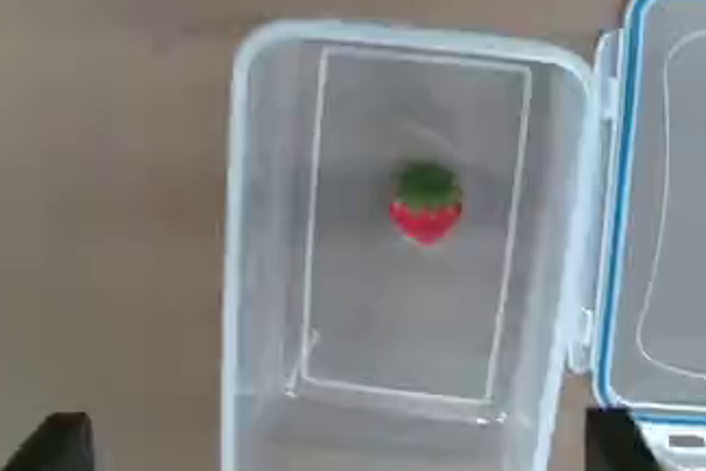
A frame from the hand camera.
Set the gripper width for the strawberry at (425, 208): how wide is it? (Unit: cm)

3.3 centimetres

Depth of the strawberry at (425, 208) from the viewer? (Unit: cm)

34.8 centimetres

